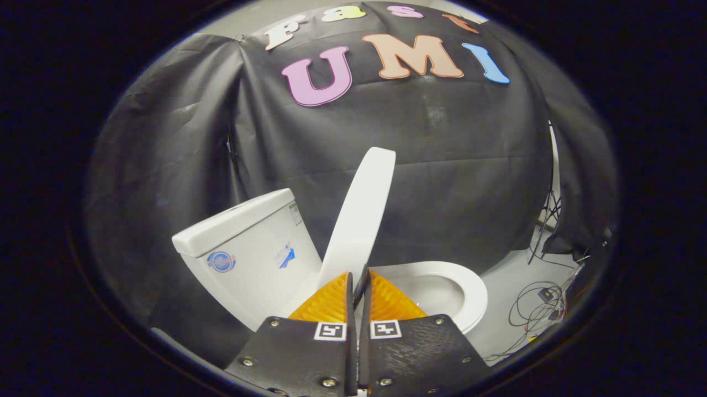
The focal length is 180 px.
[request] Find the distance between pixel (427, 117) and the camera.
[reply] Roughly 0.561 m.
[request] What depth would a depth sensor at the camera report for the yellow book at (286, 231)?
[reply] No yellow book in view, so I can't say.
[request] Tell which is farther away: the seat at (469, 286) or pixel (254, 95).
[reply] Pixel (254, 95) is the farther one.
